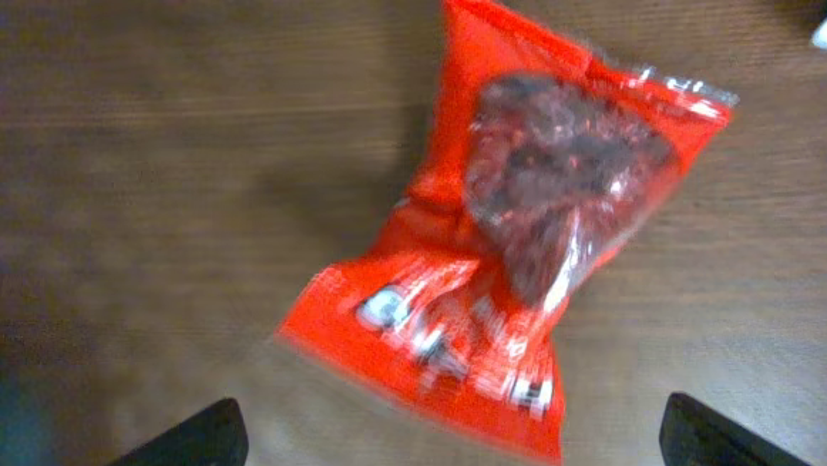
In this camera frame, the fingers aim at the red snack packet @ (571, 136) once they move up.
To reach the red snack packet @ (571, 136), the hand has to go right.
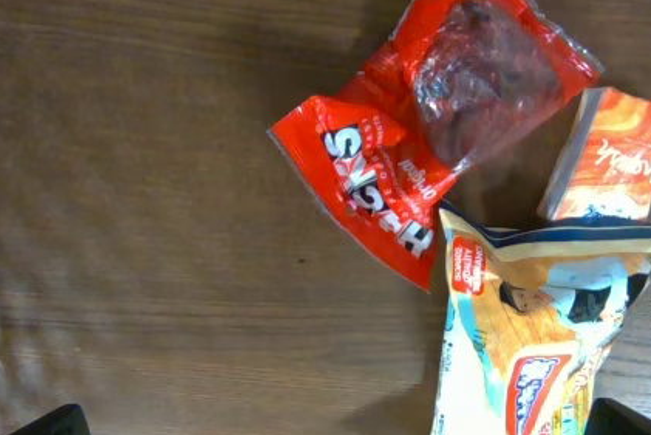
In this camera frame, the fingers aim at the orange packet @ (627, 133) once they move up.
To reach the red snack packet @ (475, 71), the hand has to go right.
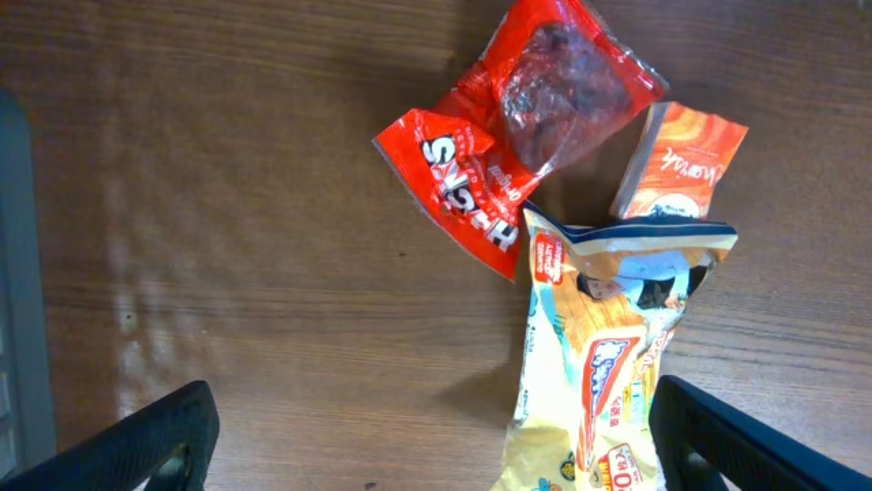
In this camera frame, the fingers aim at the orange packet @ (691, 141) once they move up.
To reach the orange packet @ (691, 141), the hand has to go right.
